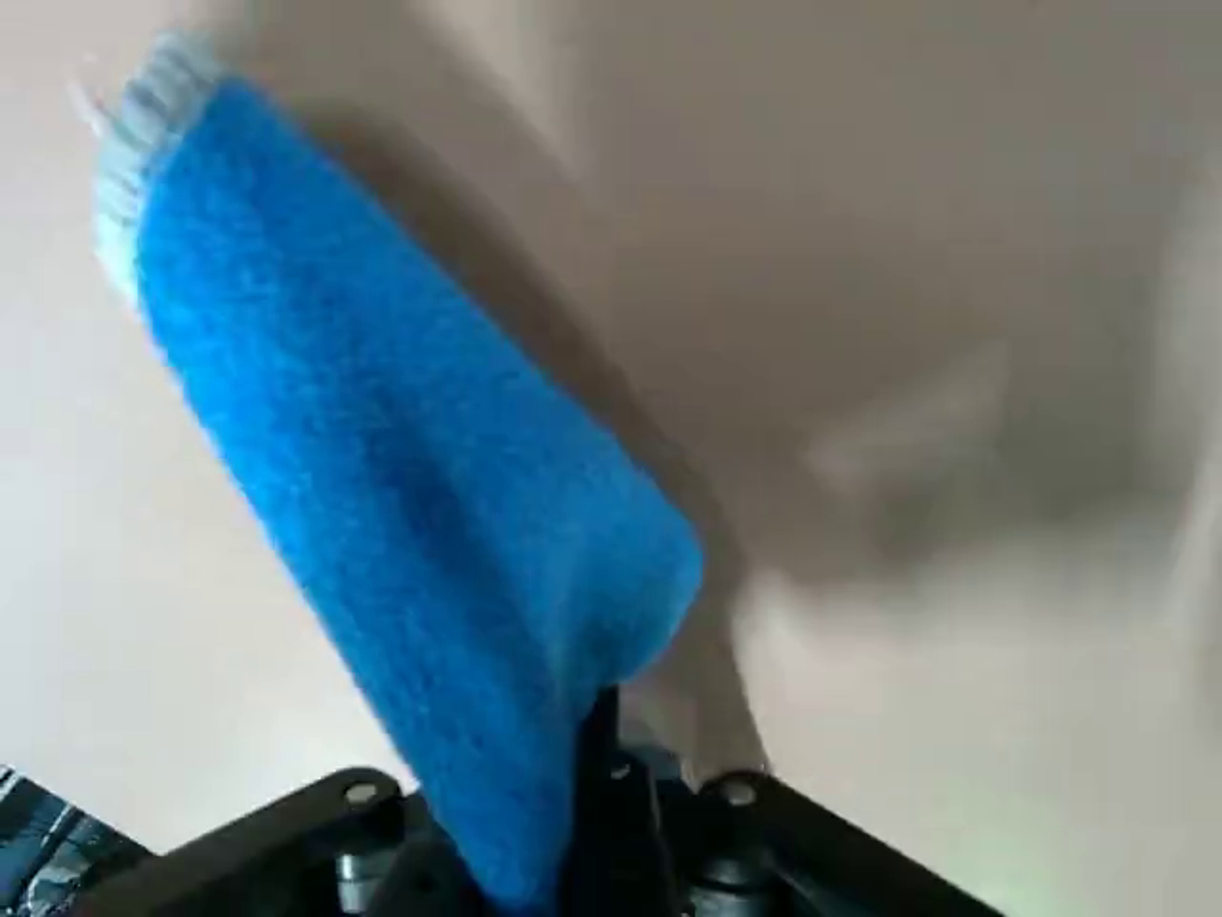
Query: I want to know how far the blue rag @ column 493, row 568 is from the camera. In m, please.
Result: 0.095 meters
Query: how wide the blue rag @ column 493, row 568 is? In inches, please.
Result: 1.6 inches
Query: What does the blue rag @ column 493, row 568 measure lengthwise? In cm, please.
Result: 10.9 centimeters
